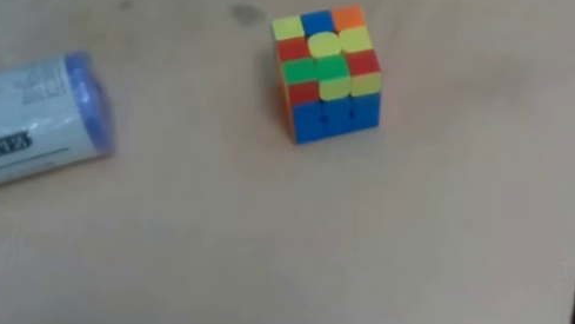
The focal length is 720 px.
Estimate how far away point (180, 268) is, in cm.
41.3
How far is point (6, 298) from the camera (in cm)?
40.7
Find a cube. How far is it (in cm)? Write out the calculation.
Position in the image: (329, 68)
Edge pixels: (318, 12), (341, 133)
Span in pixels = √((341 - 318)² + (133 - 12)²) = 123 px
Physical span ≈ 7.6 cm
Depth = focal length · physical span / span in pixels = 720 · 7.6 / 123 = 44.5 cm
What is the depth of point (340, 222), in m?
0.426
